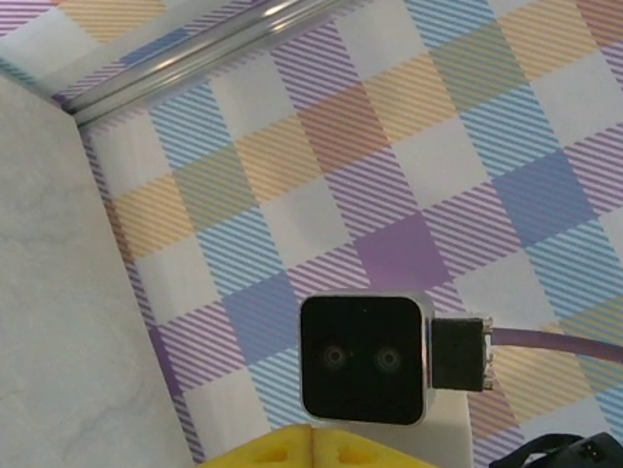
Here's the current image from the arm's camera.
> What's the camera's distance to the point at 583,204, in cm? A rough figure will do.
about 64 cm
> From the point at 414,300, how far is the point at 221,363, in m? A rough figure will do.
about 0.54 m
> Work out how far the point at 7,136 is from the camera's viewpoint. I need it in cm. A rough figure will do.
about 52 cm
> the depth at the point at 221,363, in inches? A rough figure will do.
about 27 in
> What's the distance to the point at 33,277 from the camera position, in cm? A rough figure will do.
about 47 cm
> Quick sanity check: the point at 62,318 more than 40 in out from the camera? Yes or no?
no
